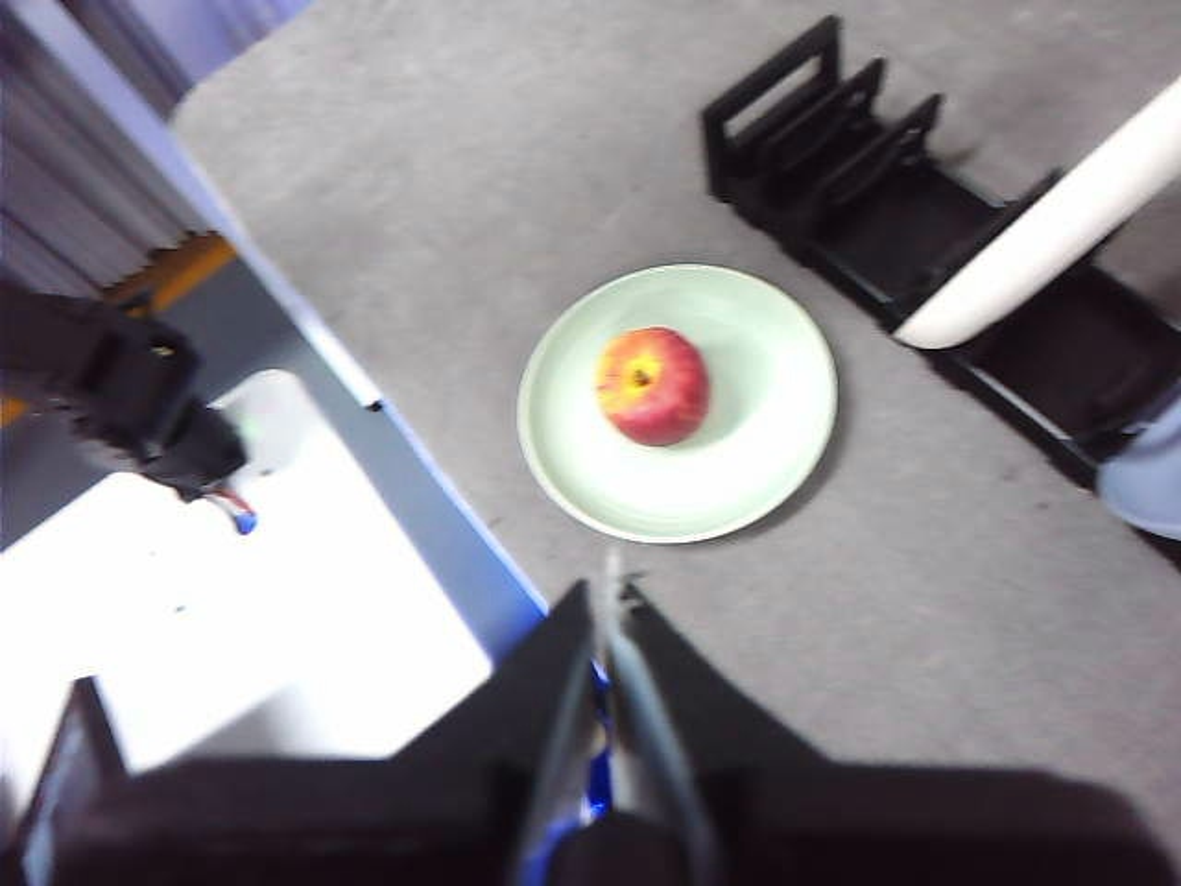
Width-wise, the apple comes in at 6.8cm.
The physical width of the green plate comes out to 20.1cm.
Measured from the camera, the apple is 49.4cm away.
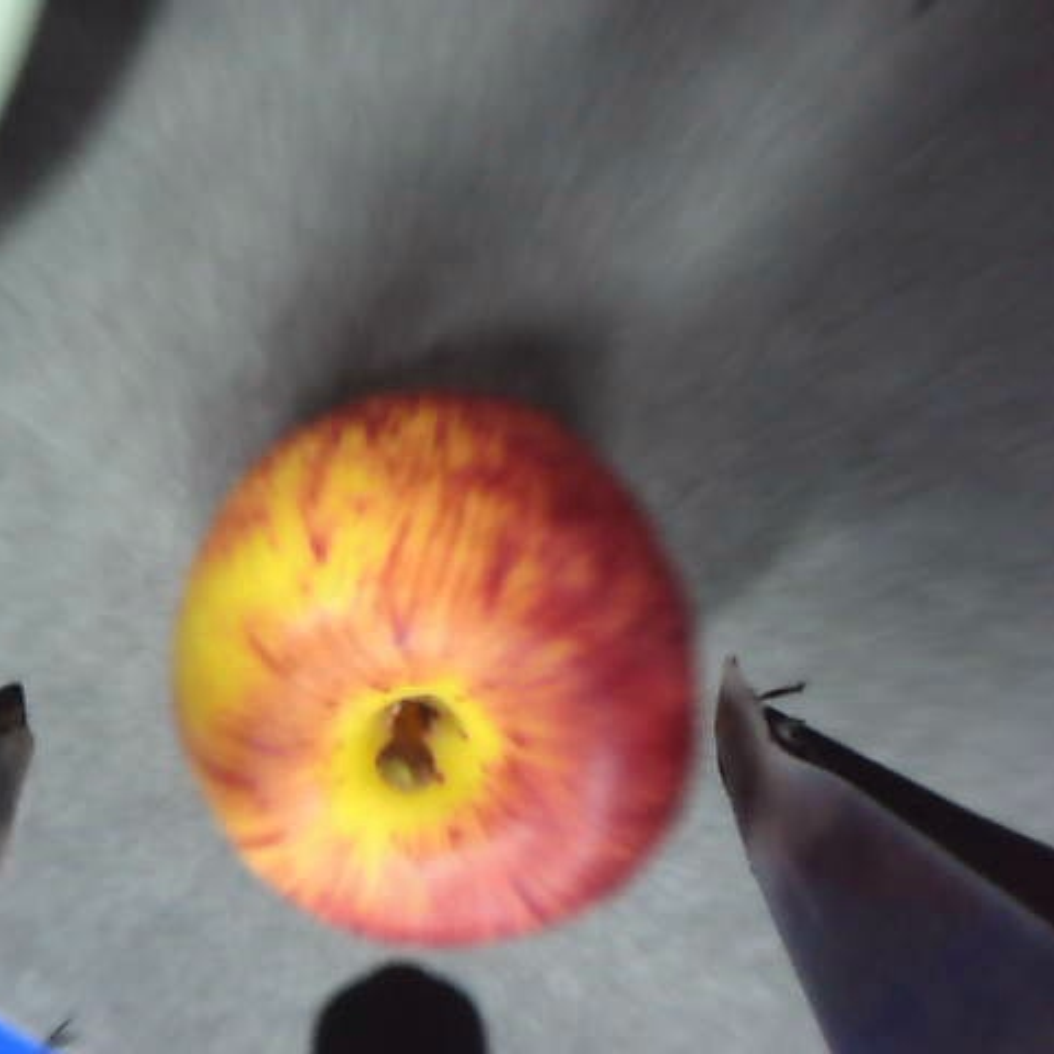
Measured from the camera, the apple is 11.2cm away.
